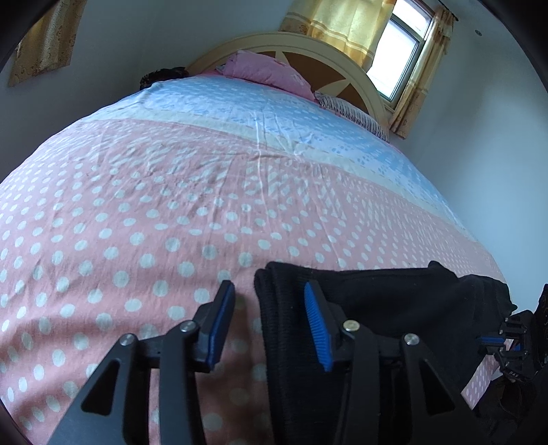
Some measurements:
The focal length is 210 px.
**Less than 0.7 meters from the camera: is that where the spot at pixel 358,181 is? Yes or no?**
yes

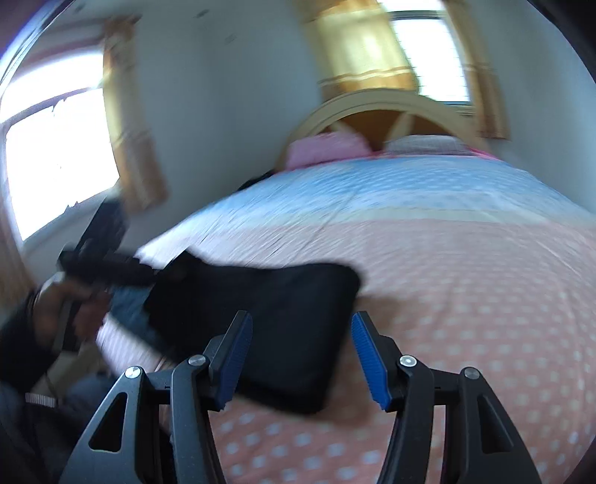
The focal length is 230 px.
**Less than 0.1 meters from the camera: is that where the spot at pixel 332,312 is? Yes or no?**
no

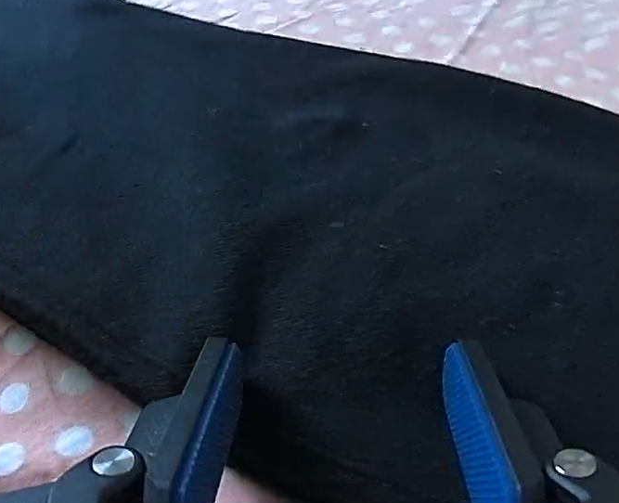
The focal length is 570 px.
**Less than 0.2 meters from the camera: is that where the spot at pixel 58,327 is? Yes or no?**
yes

